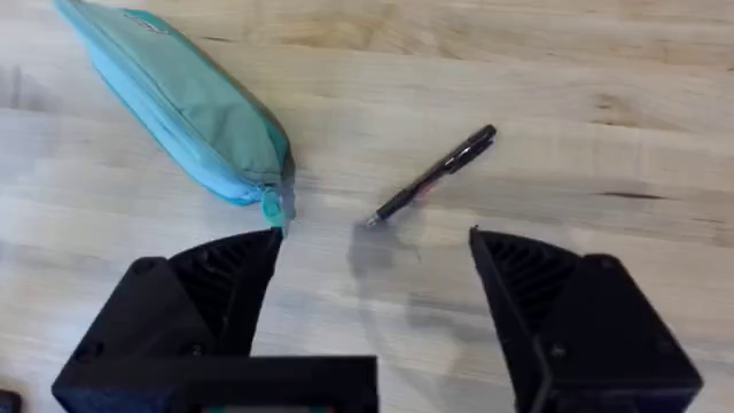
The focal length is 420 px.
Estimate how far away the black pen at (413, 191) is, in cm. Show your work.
Physical size: about 14.1 cm
Opposite edges: (368, 225), (496, 129)
Apparent size = sqrt((496 - 368)^2 + (225 - 129)^2) = 160 px
Depth = focal length * physical size / apparent size = 420 * 14.1 / 160 = 37.0 cm
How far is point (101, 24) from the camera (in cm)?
32.3
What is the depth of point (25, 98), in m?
0.434
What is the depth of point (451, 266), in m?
0.376
